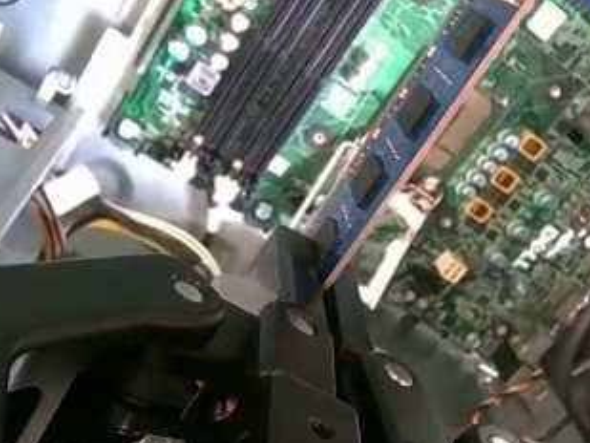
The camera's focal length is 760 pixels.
Which one's nearer, the surface at (321, 119) or the ram near (428, 111)? -> The ram near (428, 111)
Please report the distance between the lens and the surface at (438, 295). -> 38.2 cm
what is distance of the surface at (506, 176) to the camera -> 35.4 cm
Taking the surface at (325, 18) as the closer one, how much farther is the surface at (451, 363)? -> 7.2 cm
Estimate the camera's range to the surface at (535, 146). -> 34.9 cm
How far would I have to move to get from the surface at (451, 363) to the ram near (428, 111) in a straight line? -> 28.1 cm
Is the separation between the surface at (293, 256) and the camera under 22 cm? Reply YES or NO. -> YES
